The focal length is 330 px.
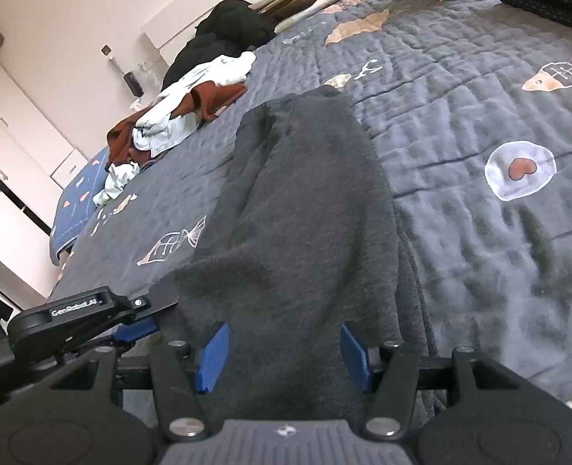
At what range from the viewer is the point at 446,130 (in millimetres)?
283

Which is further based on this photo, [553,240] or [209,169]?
[209,169]

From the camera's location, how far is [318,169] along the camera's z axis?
0.303 metres

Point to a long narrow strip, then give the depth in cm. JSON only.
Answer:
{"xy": [307, 216], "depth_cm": 26.0}

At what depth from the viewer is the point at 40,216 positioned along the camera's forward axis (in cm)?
169.1

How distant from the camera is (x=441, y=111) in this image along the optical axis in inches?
12.07

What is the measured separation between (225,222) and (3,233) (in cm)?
194.5

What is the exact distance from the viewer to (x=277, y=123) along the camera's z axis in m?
0.416

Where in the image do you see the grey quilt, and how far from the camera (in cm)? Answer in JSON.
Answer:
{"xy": [513, 104], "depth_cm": 25.2}

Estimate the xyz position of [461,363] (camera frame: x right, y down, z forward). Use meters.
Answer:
(0.045, 0.033, 0.072)

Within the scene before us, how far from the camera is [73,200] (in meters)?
1.139

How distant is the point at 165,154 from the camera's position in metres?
0.799

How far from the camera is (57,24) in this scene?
4.873 feet

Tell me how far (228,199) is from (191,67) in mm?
1277

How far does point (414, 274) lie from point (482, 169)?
0.115m

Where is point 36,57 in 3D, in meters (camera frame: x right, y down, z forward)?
(-1.744, -1.257, 1.615)

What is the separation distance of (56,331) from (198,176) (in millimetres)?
407

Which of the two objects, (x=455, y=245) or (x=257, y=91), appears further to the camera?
(x=257, y=91)

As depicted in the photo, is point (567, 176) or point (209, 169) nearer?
point (567, 176)
